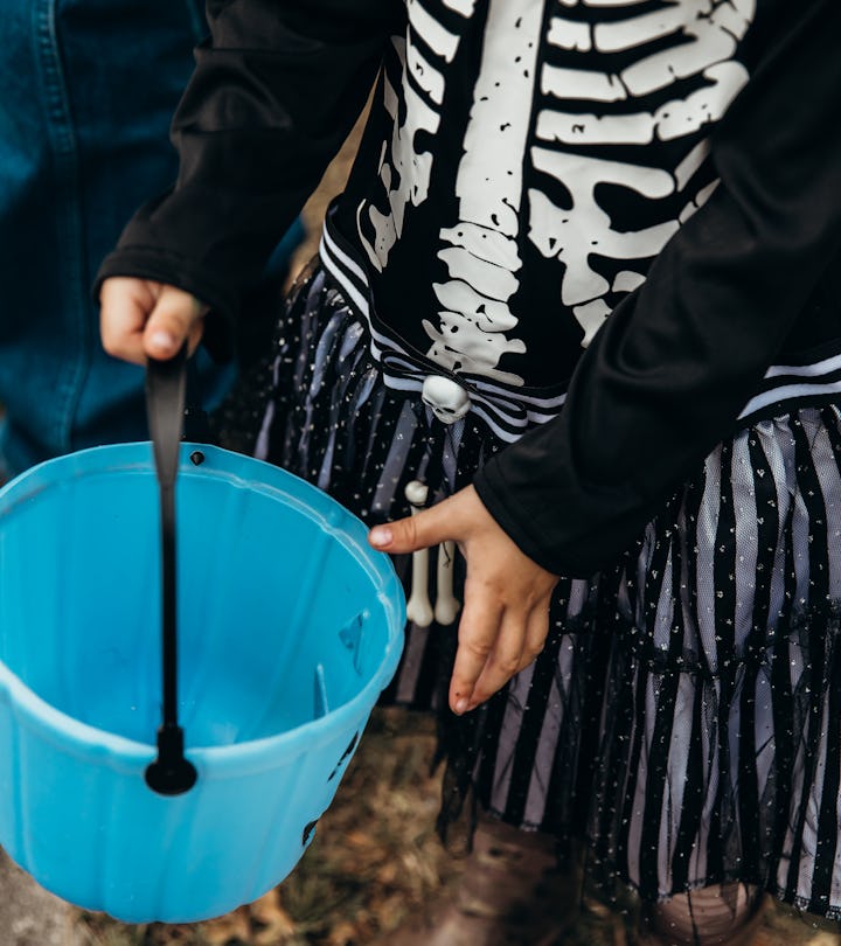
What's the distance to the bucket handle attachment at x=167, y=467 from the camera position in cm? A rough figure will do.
77
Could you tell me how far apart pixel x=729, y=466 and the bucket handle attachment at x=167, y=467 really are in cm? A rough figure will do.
32
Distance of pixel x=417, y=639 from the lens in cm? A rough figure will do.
109
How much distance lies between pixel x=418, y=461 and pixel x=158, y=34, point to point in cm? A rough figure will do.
38
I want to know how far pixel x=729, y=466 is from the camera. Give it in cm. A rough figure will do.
91
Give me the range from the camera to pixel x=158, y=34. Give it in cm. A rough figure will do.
116
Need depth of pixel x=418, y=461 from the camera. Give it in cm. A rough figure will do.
99
